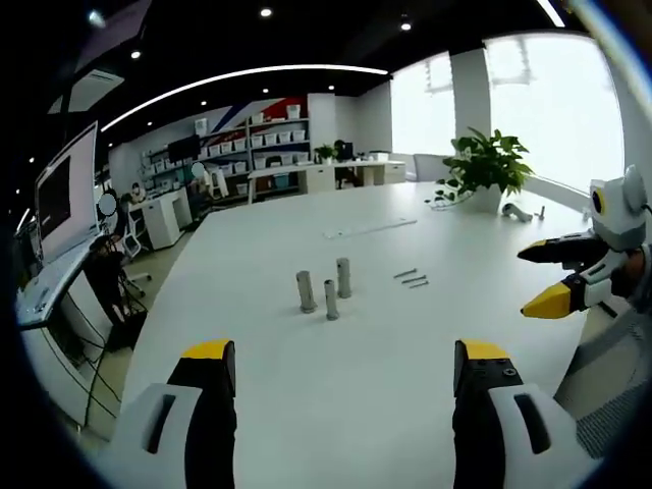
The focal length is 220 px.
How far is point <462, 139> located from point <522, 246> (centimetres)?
52.0 cm
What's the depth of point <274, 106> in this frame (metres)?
4.490 m
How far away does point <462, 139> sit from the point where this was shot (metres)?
0.718 m
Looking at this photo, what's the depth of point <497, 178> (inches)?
24.9 in
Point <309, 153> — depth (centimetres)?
491.7 cm
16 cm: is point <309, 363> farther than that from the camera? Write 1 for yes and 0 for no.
1
